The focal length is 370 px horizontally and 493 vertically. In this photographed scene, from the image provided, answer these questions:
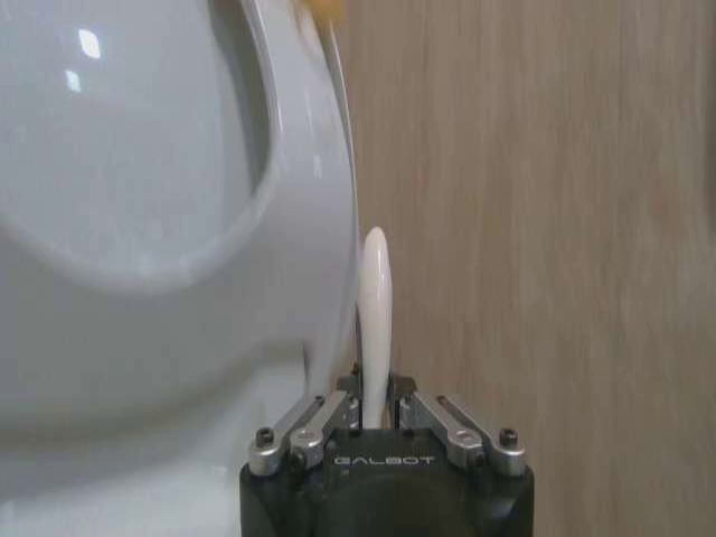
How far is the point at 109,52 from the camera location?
0.883ft

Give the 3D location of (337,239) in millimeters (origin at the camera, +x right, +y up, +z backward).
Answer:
(-19, 25, -324)

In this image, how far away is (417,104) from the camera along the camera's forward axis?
642 mm

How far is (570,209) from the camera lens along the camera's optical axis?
0.465 metres

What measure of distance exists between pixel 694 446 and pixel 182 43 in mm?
572

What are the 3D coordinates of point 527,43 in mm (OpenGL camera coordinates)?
(245, 256, -520)

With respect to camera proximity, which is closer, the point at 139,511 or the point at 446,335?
the point at 139,511

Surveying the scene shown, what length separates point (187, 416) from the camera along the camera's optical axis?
26.1 centimetres

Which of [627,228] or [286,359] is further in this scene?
[627,228]

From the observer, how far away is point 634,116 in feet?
1.401

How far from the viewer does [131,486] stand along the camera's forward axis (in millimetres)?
237

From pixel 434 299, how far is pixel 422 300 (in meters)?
0.022

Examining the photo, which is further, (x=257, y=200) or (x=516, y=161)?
(x=516, y=161)

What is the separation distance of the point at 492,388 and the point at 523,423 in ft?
0.165

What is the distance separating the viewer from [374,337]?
20.5 centimetres

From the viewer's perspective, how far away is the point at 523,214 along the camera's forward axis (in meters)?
0.504

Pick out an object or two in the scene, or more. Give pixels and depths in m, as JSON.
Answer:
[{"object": "toilet brush", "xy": [374, 324], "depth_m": 0.206}]

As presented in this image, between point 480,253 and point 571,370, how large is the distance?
16.8cm
